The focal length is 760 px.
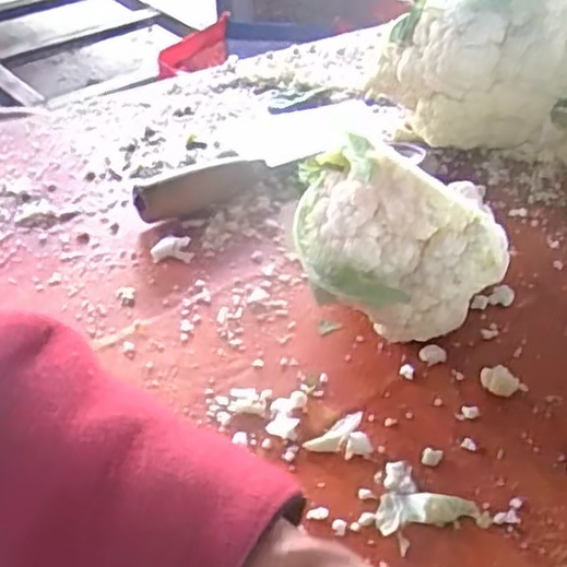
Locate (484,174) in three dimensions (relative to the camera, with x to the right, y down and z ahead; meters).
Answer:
(0.154, -0.084, 0.568)

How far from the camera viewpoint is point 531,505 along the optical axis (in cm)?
34.5

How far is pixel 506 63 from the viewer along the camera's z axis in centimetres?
50.2

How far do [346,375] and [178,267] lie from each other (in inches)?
5.52

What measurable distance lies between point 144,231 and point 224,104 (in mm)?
198

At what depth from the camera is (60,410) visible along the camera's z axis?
0.24m

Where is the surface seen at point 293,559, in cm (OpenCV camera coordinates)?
(0.3, 7.9, 21.9)

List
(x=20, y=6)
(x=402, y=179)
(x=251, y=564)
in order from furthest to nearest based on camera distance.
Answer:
1. (x=20, y=6)
2. (x=402, y=179)
3. (x=251, y=564)

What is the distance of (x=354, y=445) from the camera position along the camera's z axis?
1.214ft

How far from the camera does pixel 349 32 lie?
0.79 metres

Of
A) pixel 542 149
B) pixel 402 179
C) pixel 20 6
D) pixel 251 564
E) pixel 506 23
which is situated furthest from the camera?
pixel 20 6

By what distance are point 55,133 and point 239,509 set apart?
491 millimetres

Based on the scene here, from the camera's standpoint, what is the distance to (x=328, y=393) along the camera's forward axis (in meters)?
0.40

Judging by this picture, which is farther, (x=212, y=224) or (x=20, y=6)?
(x=20, y=6)

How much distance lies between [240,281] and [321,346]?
78mm

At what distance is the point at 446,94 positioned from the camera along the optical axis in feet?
1.71

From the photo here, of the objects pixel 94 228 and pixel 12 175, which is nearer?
pixel 94 228

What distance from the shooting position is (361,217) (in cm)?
36.1

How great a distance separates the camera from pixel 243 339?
43.6cm

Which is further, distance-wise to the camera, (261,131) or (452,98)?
(261,131)

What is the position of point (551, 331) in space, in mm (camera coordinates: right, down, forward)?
(157, 28, 435)

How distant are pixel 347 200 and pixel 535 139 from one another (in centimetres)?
28.2

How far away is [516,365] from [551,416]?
38mm
